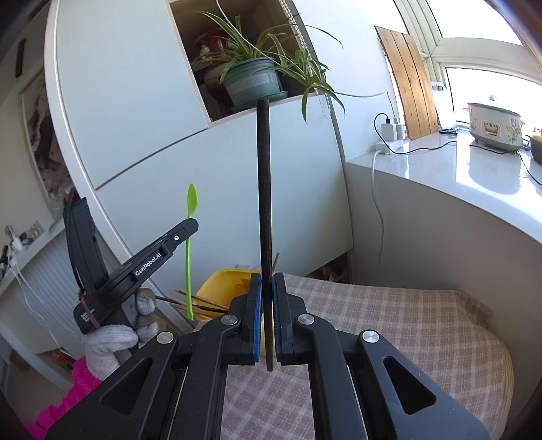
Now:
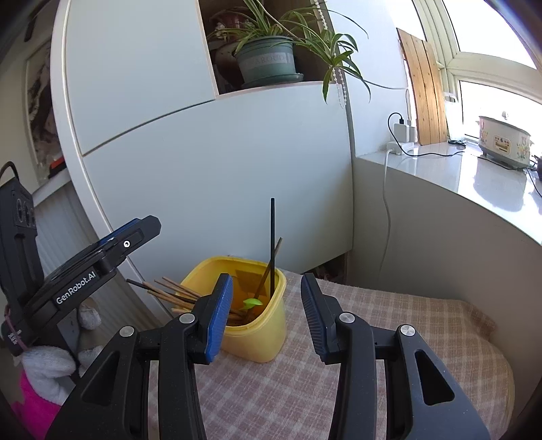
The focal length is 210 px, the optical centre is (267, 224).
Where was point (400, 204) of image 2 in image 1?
[390, 204]
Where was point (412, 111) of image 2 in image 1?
[398, 108]
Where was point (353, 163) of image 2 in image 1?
[344, 168]
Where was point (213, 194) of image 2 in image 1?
[217, 212]
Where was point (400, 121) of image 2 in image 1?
[387, 120]
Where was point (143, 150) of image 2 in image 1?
[150, 180]
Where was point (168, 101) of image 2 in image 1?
[166, 134]
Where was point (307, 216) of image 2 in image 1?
[305, 222]
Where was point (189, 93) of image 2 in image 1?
[184, 125]
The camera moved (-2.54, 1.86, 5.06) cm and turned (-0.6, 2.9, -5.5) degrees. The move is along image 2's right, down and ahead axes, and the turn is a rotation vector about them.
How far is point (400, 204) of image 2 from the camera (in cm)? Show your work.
Match in image 1: (390, 204)
Lens distortion: too large to triangulate
Depth ≈ 40.6 cm
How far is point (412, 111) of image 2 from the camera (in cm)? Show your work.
Match in image 1: (398, 108)
Lens distortion: too large to triangulate
Depth ≈ 50.2 cm
